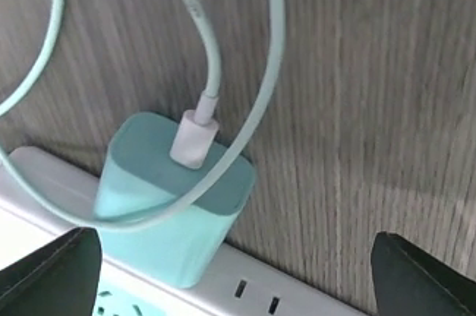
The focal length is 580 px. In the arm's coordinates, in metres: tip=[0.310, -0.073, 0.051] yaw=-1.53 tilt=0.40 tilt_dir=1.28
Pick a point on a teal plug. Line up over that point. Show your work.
Teal plug: pixel (173, 250)
Where the gripper would land: (282, 158)
Error right in the picture ≈ -0.024 m
Error up in the picture ≈ -0.021 m
Picture right, in the arm's axes = (cos(yaw), sin(yaw)) = (cos(-1.53), sin(-1.53)) = (0.041, -0.999)
Picture up, in the arm's axes = (-sin(yaw), cos(yaw)) = (0.999, 0.041)
Move = error right × picture right + error up × picture up = -0.024 × (0.041, -0.999) + (-0.021) × (0.999, 0.041) = (-0.022, 0.023) m
Goal = tip + move = (0.310, -0.073) + (-0.022, 0.023) = (0.288, -0.050) m
Length of the move = √((-0.022)² + 0.023²) = 0.032 m
Lined up before the move (within 0.02 m)? 0.032 ≥ 0.02, so no
